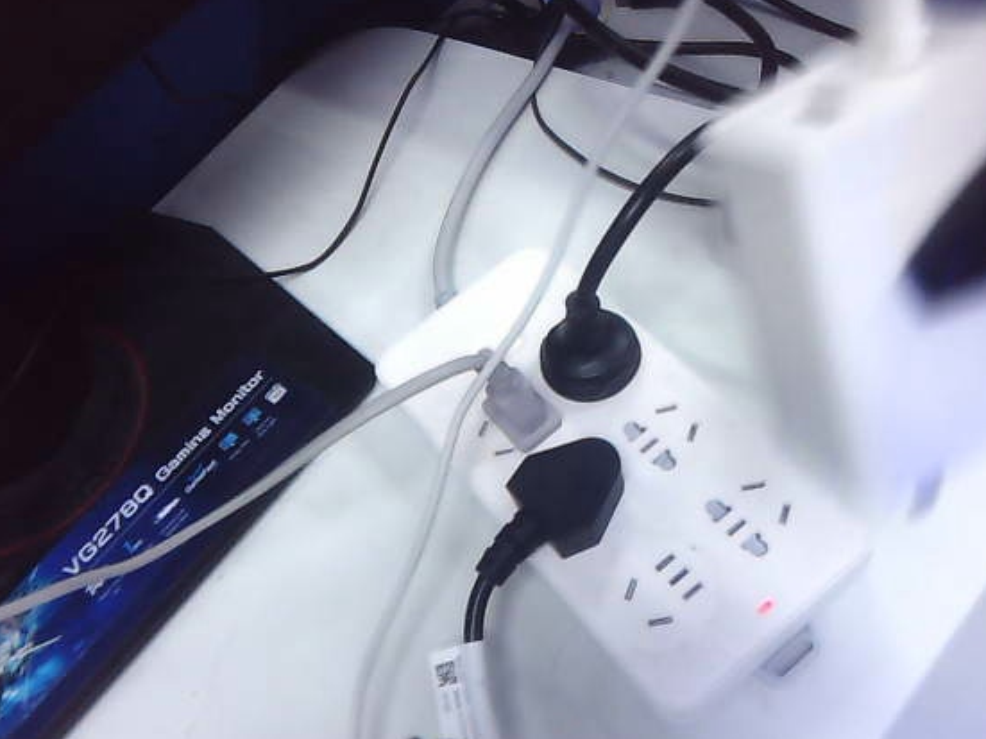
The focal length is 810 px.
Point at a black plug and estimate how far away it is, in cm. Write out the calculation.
Position in the image: (564, 489)
Edge pixels: (525, 459), (565, 555)
Apparent size = √((565 - 525)² + (555 - 459)²) = 104 px
True size ≈ 3.5 cm
Depth = focal length × true size / apparent size = 810 × 3.5 / 104 = 27.3 cm
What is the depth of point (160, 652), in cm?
32.2
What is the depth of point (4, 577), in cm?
33.4
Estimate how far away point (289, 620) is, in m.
0.32
